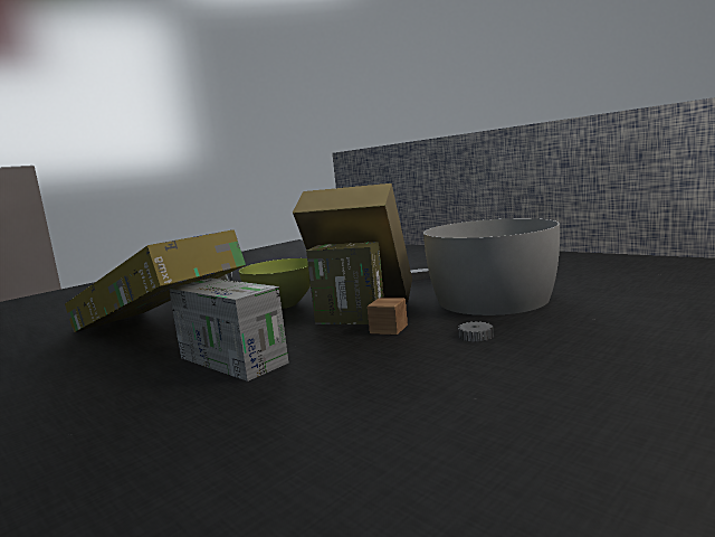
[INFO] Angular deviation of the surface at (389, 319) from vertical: 0°
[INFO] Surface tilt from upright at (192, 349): 0°
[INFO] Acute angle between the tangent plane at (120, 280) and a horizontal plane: 90°
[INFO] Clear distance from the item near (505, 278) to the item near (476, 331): 4.1 cm
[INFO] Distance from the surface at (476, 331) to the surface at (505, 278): 7.5 cm
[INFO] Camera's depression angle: 11°
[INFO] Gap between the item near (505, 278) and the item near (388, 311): 5.1 cm
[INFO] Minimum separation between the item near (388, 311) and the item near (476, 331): 5.4 cm
